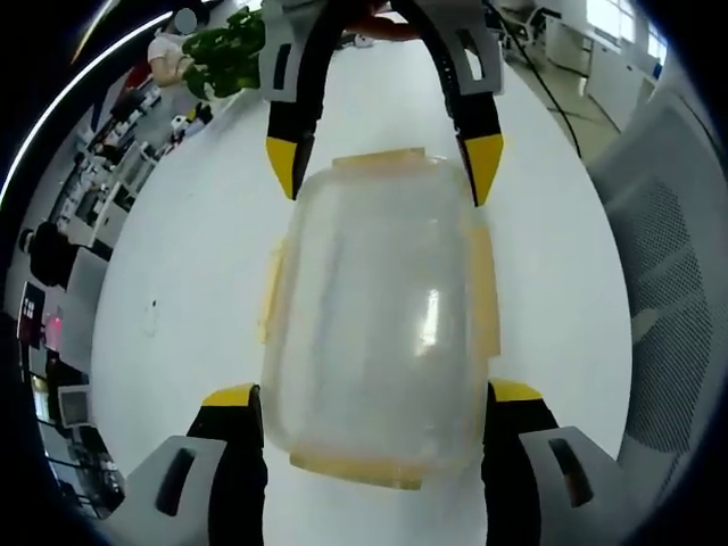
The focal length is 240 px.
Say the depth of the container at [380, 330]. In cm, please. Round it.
20
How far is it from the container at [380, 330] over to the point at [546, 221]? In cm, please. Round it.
18
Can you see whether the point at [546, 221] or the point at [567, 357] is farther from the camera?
point at [546, 221]
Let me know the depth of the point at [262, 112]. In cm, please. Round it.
40
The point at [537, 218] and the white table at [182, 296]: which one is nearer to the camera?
point at [537, 218]
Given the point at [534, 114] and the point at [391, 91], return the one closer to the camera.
point at [534, 114]
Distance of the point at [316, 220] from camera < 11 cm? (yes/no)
No
